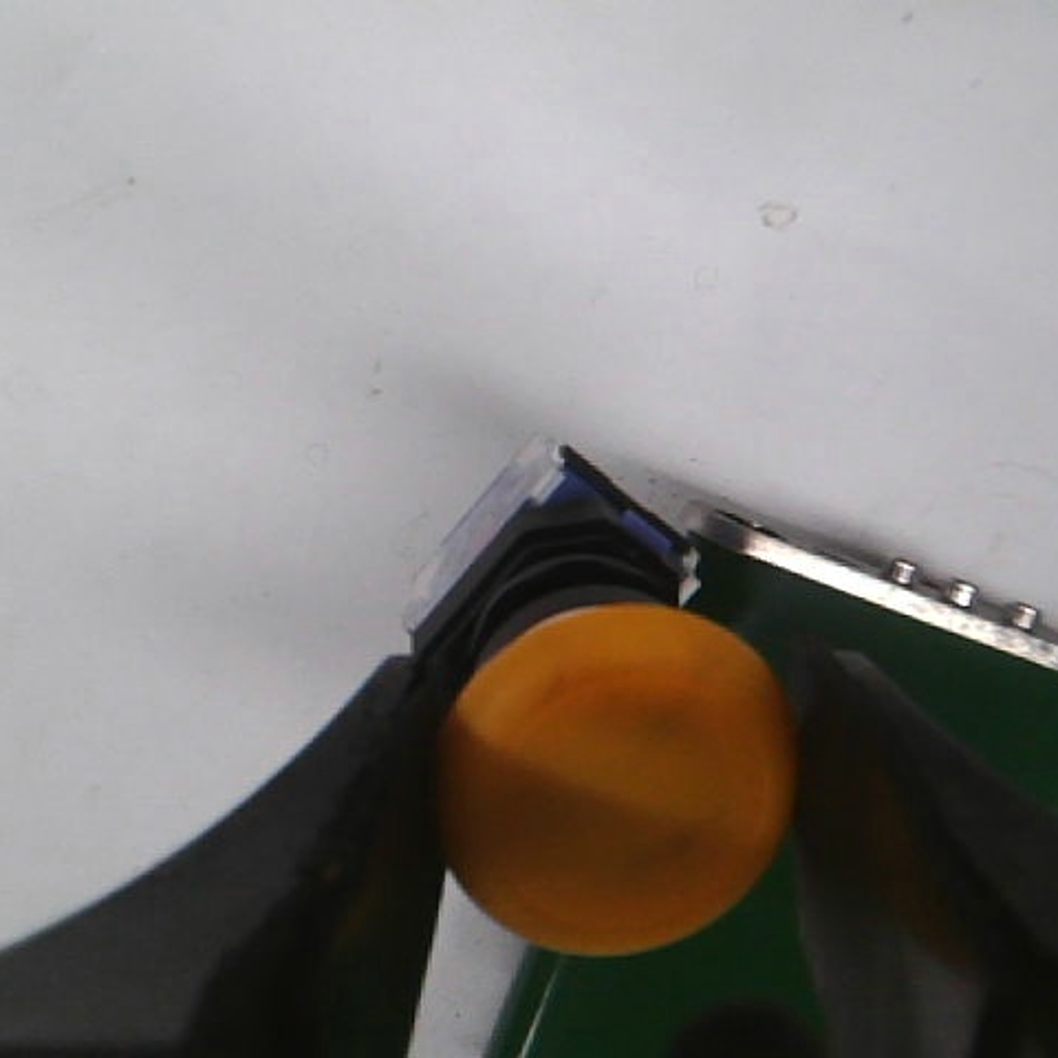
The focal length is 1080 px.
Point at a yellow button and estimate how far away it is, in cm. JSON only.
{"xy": [616, 779], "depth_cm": 10.8}
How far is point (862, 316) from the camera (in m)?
0.272
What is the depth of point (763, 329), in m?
0.269
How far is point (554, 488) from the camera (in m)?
0.174
